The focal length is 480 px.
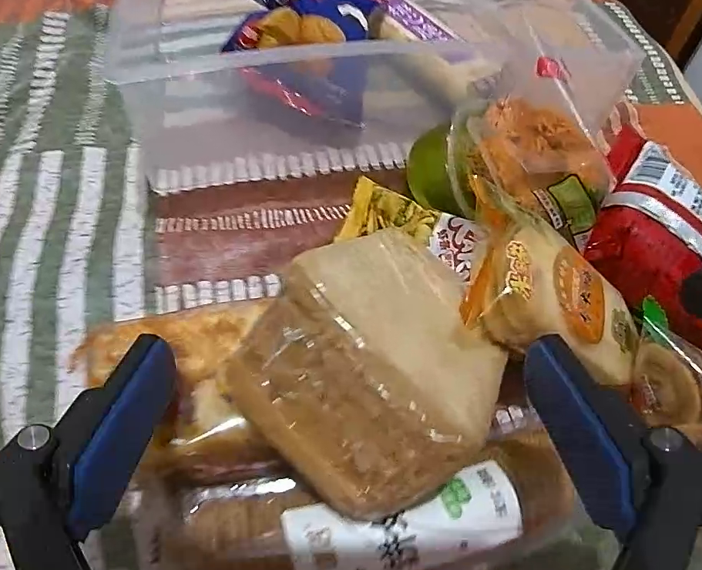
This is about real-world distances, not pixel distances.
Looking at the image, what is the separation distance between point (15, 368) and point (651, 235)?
251 millimetres

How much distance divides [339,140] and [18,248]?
0.153 meters

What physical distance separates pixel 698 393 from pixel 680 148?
0.781ft

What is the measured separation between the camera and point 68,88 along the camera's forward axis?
0.739ft

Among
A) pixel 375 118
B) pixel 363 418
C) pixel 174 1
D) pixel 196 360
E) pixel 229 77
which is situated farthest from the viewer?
pixel 174 1

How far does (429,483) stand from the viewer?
0.096 metres

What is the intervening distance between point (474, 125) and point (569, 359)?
11.1 centimetres

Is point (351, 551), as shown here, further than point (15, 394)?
No

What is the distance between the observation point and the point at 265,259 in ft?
0.616

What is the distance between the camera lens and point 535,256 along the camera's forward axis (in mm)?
126

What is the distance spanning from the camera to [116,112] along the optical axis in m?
0.224

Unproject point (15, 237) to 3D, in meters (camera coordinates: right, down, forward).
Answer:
(-0.149, -0.015, 0.172)

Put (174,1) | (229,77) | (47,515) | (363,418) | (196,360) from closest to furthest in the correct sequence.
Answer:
(47,515), (363,418), (196,360), (229,77), (174,1)

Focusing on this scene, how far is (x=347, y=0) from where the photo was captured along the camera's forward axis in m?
0.209

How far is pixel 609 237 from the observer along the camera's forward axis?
0.566 feet

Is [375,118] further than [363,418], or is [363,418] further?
[375,118]

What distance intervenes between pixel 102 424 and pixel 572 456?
3.57 inches

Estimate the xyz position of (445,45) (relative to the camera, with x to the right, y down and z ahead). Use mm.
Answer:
(38, -93, 168)

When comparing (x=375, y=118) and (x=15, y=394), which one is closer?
(x=15, y=394)

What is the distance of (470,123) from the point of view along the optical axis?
0.177 meters

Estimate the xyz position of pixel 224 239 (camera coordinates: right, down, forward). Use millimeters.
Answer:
(-52, -18, 190)

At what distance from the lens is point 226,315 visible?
143mm

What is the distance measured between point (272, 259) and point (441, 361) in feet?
0.337
